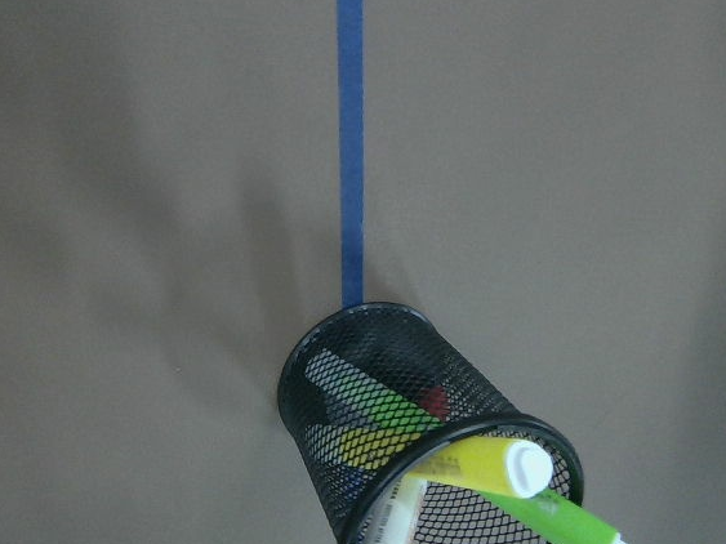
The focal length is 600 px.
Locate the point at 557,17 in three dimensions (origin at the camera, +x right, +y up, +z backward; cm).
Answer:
(8.0, 10.4, -24.6)

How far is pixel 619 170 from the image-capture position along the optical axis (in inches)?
11.28

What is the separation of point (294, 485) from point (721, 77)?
0.926 ft

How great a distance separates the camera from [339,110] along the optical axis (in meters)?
0.228

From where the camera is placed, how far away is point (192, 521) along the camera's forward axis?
0.903 ft

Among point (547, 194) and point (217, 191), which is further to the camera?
point (547, 194)

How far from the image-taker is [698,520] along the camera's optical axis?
42.7 centimetres

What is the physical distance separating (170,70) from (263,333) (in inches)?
4.32

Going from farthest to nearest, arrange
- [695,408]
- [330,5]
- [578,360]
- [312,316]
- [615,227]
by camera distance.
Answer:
[695,408] → [578,360] → [615,227] → [312,316] → [330,5]

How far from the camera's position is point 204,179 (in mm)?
219

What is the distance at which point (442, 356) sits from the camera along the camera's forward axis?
0.237 m

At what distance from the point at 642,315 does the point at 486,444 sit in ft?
0.640

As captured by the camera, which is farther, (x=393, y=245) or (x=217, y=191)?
(x=393, y=245)

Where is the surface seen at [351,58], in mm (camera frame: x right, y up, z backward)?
(-4, 80, -222)

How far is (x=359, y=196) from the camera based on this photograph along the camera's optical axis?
244mm

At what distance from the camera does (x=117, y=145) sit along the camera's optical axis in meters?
0.205

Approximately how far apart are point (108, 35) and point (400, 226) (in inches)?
5.16

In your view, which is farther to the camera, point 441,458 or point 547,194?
point 547,194

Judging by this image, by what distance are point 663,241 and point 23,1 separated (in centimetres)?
30.0

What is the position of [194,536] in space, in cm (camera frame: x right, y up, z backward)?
(-7.9, -12.4, -27.9)

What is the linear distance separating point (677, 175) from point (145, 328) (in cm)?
26.1

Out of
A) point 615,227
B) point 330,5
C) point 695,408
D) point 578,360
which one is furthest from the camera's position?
point 695,408

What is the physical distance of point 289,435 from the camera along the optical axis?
27.6 cm
